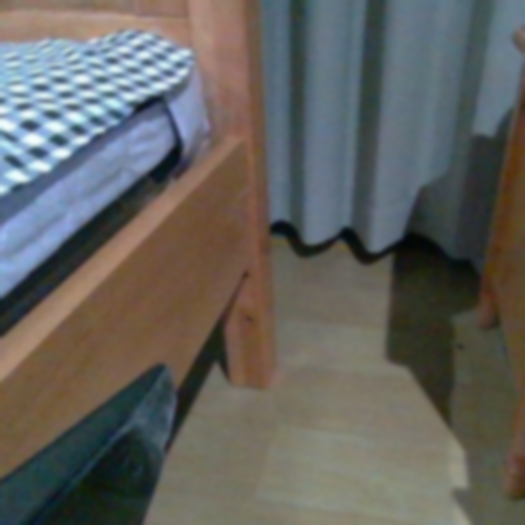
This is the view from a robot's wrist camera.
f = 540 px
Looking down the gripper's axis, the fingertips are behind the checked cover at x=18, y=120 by 10 in.
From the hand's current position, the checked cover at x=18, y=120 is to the left.
